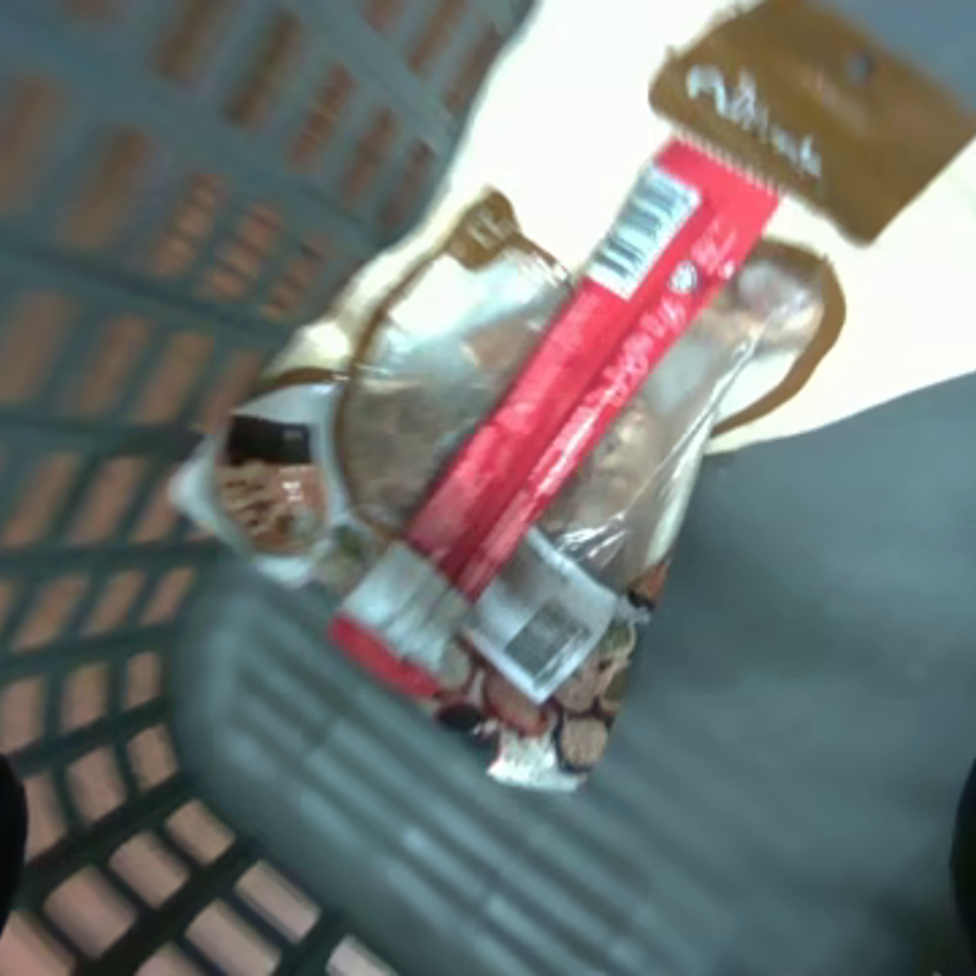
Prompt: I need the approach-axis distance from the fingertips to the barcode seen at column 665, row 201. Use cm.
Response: 16.9 centimeters

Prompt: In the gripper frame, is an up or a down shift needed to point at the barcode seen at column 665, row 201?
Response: up

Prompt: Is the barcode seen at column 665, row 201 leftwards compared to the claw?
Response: nope

